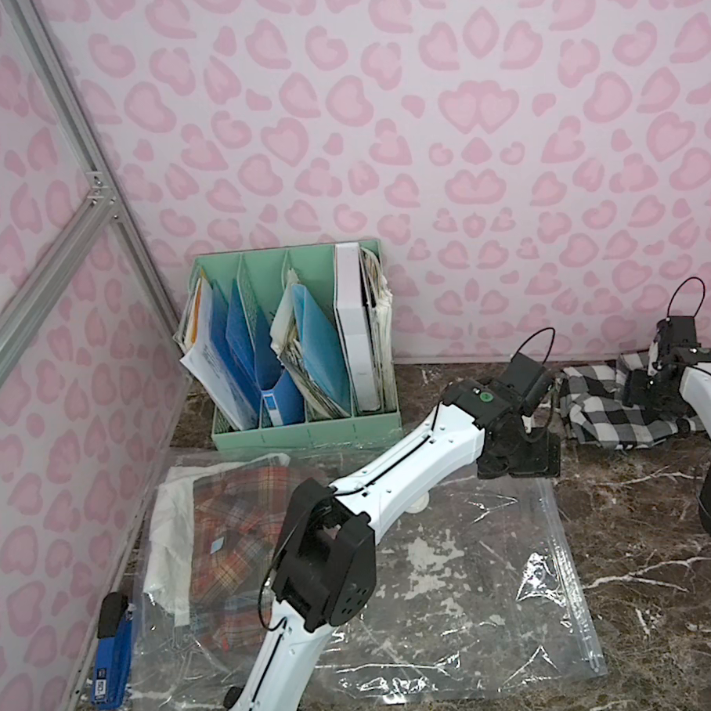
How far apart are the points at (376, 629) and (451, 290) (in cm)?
63.6
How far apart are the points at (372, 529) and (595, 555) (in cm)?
52.9
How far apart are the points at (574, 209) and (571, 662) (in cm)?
73.5
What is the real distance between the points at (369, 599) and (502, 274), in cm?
71.4
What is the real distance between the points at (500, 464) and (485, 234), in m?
0.476
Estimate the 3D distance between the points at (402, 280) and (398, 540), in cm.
49.3
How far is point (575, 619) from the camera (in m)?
0.853
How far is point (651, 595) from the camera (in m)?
0.909
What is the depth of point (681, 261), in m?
1.097
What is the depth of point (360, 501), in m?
0.562
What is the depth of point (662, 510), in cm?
100.8
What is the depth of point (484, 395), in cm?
67.8
